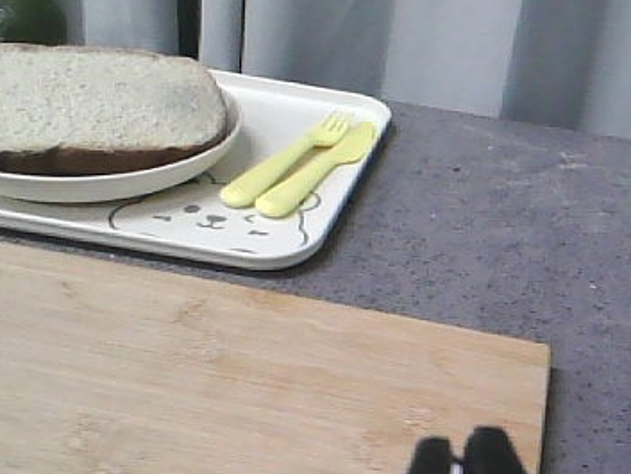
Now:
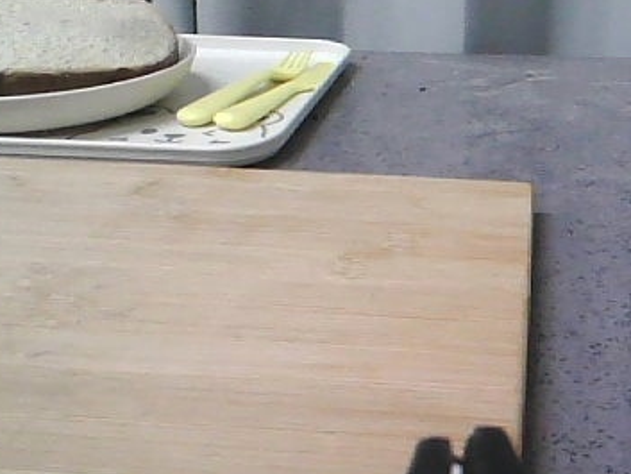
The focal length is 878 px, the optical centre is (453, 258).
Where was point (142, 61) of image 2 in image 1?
[191, 139]
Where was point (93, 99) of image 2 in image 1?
[143, 181]
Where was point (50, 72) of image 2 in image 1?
[104, 149]
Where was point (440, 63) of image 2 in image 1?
[476, 131]
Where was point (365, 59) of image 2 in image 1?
[404, 118]
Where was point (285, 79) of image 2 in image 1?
[326, 146]
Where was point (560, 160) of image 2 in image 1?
[580, 292]
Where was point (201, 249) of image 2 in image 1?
[237, 411]
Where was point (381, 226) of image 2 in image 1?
[405, 396]
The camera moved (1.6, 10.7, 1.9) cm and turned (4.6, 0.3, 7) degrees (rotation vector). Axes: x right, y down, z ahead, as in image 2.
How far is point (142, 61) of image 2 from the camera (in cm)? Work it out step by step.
In image 1: (191, 139)
Lens distortion: small
Without the rotation = (191, 139) rotated by (-4.6, -0.3, -7) degrees = (179, 243)
Parallax in y = 243 - 61 = 182 px
Pixels from centre = 243 - 258 = -15 px
Depth = (focal length * move down - pixels from centre * move ahead) / parallax = (878 * 10.7 - (-15) * 1.9) / 182 = (9394.6 - (-28.5)) / 182 = 9423.1 / 182 = 51.8 cm
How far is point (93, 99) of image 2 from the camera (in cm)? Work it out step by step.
In image 1: (143, 181)
Lens distortion: small
Without the rotation = (143, 181) rotated by (-4.6, -0.3, -7) degrees = (136, 290)
Parallax in y = 290 - 99 = 191 px
Pixels from centre = 290 - 258 = 32 px
Depth = (focal length * move down - pixels from centre * move ahead) / parallax = (878 * 10.7 - 32 * 1.9) / 191 = (9394.6 - 60.8) / 191 = 9333.8 / 191 = 48.9 cm
